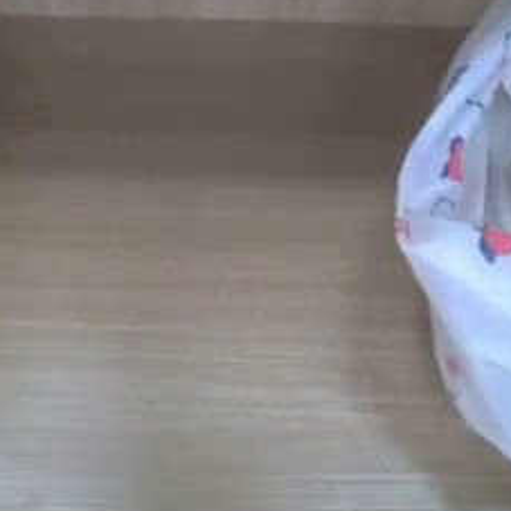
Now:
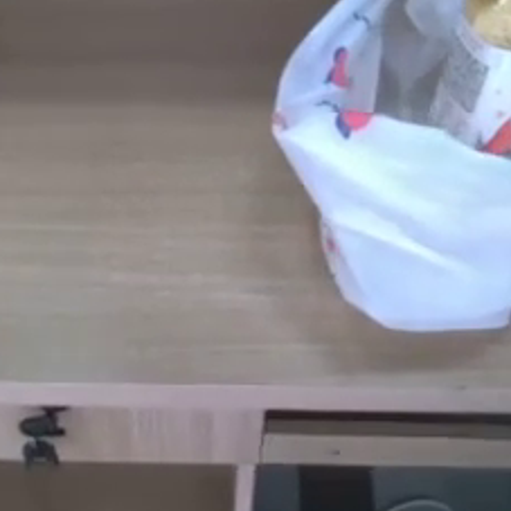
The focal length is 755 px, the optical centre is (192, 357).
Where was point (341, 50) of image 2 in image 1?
[457, 140]
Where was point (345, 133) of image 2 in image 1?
[489, 258]
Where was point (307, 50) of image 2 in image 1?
[424, 142]
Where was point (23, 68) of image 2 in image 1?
[86, 135]
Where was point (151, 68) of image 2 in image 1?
[225, 138]
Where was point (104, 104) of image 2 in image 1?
[177, 180]
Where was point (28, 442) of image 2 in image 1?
out of view
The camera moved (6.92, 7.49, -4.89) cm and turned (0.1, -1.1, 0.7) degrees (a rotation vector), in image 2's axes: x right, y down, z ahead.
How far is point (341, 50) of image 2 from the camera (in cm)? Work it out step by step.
Match in image 1: (457, 140)
Lens distortion: small
With the camera's turn undone = (457, 140) rotated by (-0.1, 1.1, -0.7) degrees = (471, 137)
Parallax in x = 471 - 341 = 130 px
Pixels from centre = 471 - 192 = 279 px
Depth = (focal length · move right - pixels from centre · move ahead) / parallax = (755 · 6.92 - 279 · (-4.89)) / 130 = (5224.6 - (-1364.31)) / 130 = 6588.91 / 130 = 50.7 cm
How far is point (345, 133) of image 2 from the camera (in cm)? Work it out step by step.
Match in image 1: (489, 258)
Lens distortion: small
With the camera's turn undone = (489, 258) rotated by (-0.1, 1.1, -0.7) degrees = (505, 255)
Parallax in x = 505 - 345 = 160 px
Pixels from centre = 505 - 192 = 313 px
Depth = (focal length · move right - pixels from centre · move ahead) / parallax = (755 · 6.92 - 313 · (-4.89)) / 160 = (5224.6 - (-1530.57)) / 160 = 6755.17 / 160 = 42.2 cm
